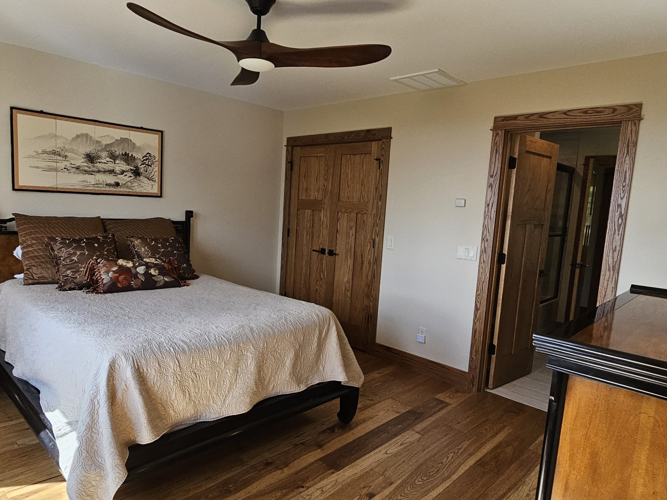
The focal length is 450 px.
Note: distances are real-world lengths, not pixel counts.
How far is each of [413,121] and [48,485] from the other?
11.2ft

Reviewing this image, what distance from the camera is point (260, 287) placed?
15.9 ft

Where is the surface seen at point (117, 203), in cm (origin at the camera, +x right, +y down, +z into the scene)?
(-181, -39, 366)

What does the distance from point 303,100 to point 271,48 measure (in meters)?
2.19

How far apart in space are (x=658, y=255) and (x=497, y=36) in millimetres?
1561

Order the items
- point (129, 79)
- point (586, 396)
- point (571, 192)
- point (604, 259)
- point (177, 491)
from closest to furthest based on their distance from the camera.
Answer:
1. point (586, 396)
2. point (177, 491)
3. point (604, 259)
4. point (129, 79)
5. point (571, 192)

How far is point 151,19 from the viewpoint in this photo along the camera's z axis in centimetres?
184

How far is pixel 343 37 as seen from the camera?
266 cm

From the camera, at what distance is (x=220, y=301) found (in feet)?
8.92

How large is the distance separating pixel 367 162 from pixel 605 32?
2.02m

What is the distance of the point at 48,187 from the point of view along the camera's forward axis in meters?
3.25

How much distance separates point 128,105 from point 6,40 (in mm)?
899

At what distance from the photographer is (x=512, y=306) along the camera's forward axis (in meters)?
3.64

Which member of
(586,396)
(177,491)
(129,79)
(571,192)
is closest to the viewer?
(586,396)

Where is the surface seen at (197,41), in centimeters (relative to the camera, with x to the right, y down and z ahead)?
(-86, -131, 277)

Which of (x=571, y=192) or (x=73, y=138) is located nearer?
(x=73, y=138)

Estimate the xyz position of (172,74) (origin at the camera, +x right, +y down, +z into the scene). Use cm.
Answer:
(-131, -142, 358)

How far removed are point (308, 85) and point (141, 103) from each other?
4.62ft

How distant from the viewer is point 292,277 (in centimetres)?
484

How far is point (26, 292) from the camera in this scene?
2.68 meters

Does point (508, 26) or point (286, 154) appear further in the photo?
point (286, 154)

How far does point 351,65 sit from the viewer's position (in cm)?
231

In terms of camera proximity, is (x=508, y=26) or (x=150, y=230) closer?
(x=508, y=26)
